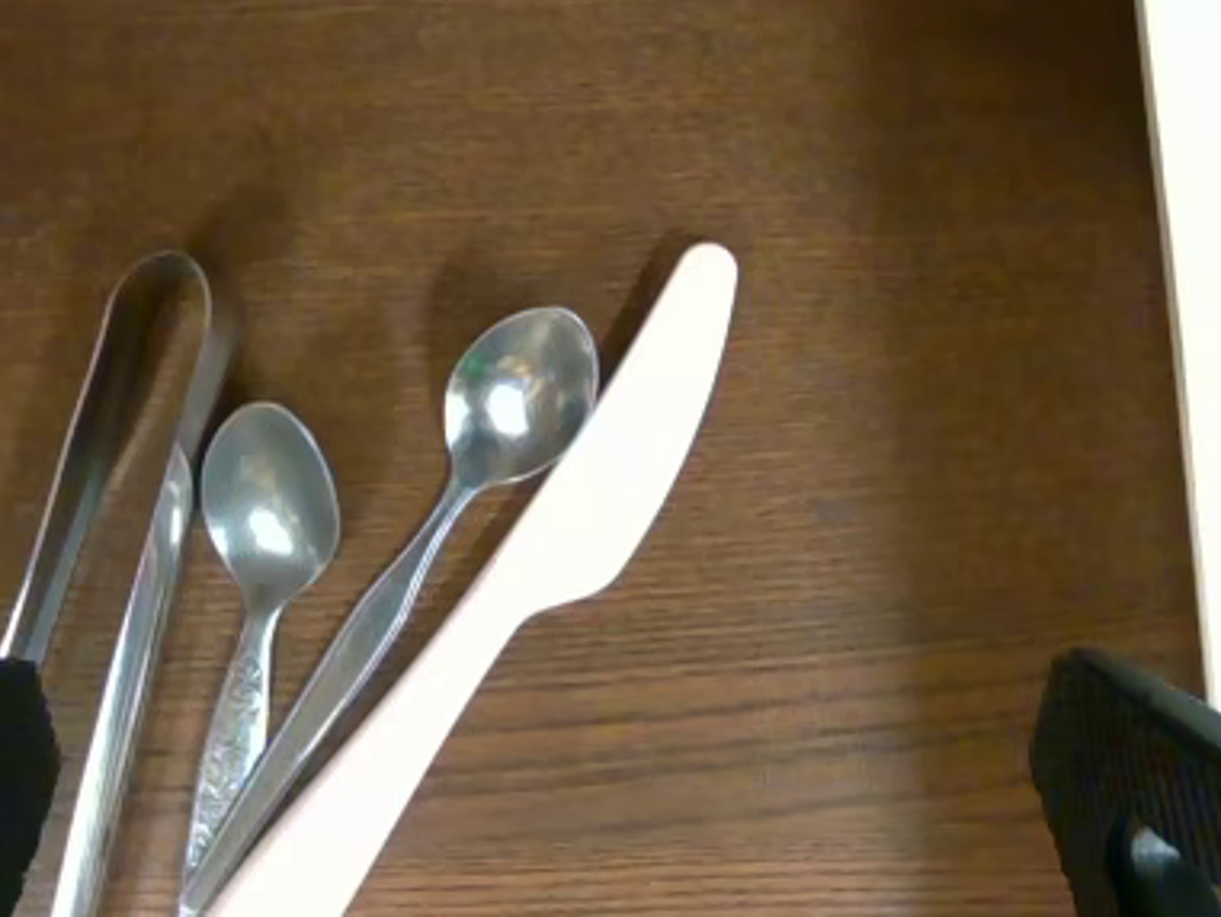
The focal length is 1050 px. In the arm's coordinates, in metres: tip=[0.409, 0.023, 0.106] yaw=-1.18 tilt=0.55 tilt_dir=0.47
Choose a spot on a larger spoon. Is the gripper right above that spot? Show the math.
Larger spoon: at (520, 389)
Spot straight below the gripper: (570, 566)
Offset right in the picture ~ -0.010 m
Offset up in the picture ~ 0.034 m
Picture right, in the arm's axes = (cos(yaw), sin(yaw)) = (cos(-1.18), sin(-1.18)) = (0.381, -0.925)
Picture up, in the arm's axes = (-sin(yaw), cos(yaw)) = (0.925, 0.381)
Move = offset right * picture right + offset up * picture up = -0.010 * (0.381, -0.925) + 0.034 * (0.925, 0.381) = (0.028, 0.022) m
Goal = tip + move = (0.409, 0.023) + (0.028, 0.022) = (0.437, 0.045) m
Length of the move = sqrt(0.028**2 + 0.022**2) = 0.036 m
Lined up (within 0.02 m)? 0.036 >= 0.02, so no
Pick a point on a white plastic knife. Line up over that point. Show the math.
White plastic knife: at (597, 501)
Spot straight below the gripper: (570, 566)
Offset right in the picture ~ 0.005 m
Offset up in the picture ~ 0.013 m
Picture right, in the arm's axes = (cos(yaw), sin(yaw)) = (cos(-1.18), sin(-1.18)) = (0.381, -0.925)
Picture up, in the arm's axes = (-sin(yaw), cos(yaw)) = (0.925, 0.381)
Move = offset right * picture right + offset up * picture up = 0.005 * (0.381, -0.925) + 0.013 * (0.925, 0.381) = (0.014, 0.000) m
Goal = tip + move = (0.409, 0.023) + (0.014, 0.000) = (0.423, 0.023) m
Length of the move = sqrt(0.014**2 + 0.000**2) = 0.014 m
Lined up to begin with (within 0.02 m)? 0.014 < 0.02, so yes
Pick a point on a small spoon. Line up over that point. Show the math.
Small spoon: at (267, 508)
Spot straight below the gripper: (570, 566)
Offset right in the picture ~ -0.057 m
Offset up in the picture ~ 0.012 m
Picture right, in the arm's axes = (cos(yaw), sin(yaw)) = (cos(-1.18), sin(-1.18)) = (0.381, -0.925)
Picture up, in the arm's axes = (-sin(yaw), cos(yaw)) = (0.925, 0.381)
Move = offset right * picture right + offset up * picture up = -0.057 * (0.381, -0.925) + 0.012 * (0.925, 0.381) = (-0.011, 0.057) m
Goal = tip + move = (0.409, 0.023) + (-0.011, 0.057) = (0.398, 0.080) m
Length of the move = sqrt((-0.011)**2 + 0.057**2) = 0.058 m
Lined up to begin with (within 0.02 m)? 0.058 >= 0.02, so no
